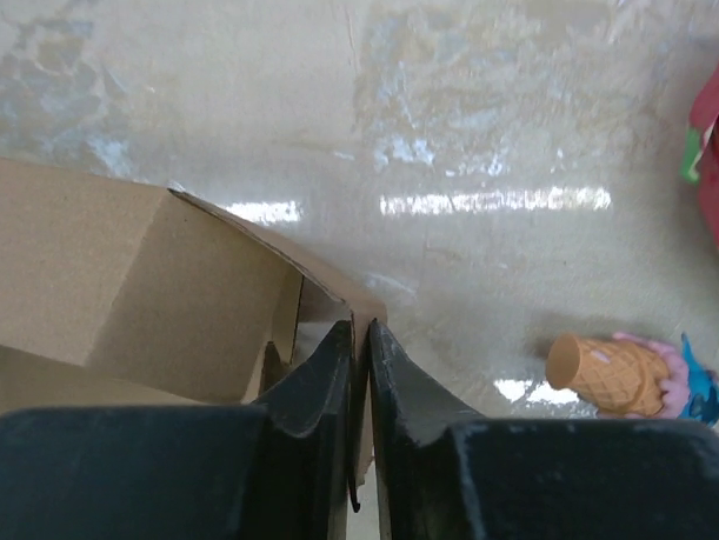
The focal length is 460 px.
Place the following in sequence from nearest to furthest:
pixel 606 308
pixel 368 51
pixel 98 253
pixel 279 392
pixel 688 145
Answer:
pixel 279 392, pixel 98 253, pixel 688 145, pixel 606 308, pixel 368 51

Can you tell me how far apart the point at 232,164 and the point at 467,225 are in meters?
0.124

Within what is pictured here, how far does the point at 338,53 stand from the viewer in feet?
0.760

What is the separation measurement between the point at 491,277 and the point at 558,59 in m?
0.105

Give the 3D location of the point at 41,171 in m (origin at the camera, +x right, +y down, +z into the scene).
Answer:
(-0.098, -0.030, 0.142)

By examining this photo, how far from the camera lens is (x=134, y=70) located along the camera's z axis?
9.92 inches

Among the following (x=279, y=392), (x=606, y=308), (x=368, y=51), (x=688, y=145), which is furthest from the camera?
(x=368, y=51)

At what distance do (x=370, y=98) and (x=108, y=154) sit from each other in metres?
0.147

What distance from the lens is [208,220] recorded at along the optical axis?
145mm

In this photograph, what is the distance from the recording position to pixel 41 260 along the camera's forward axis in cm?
13.1

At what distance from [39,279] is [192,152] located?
133mm

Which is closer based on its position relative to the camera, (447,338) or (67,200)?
(67,200)

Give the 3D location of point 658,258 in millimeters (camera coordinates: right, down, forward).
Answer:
(134, -5, 205)

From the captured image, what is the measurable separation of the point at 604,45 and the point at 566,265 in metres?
0.102

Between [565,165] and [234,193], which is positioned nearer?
[565,165]

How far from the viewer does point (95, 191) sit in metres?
0.137

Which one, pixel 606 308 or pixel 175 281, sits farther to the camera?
pixel 606 308

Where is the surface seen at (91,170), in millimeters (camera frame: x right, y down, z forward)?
(-149, -55, 257)

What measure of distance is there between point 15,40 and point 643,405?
367mm

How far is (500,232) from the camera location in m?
0.217

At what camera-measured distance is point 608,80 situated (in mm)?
209

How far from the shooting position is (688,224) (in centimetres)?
20.2

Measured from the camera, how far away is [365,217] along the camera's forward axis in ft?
0.751
